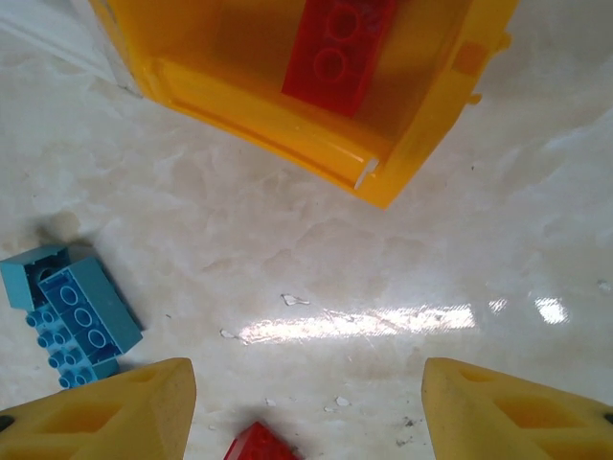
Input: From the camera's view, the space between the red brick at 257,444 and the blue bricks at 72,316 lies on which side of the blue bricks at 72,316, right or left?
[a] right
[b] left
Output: a
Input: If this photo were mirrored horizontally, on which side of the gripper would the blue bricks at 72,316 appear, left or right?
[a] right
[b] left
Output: a
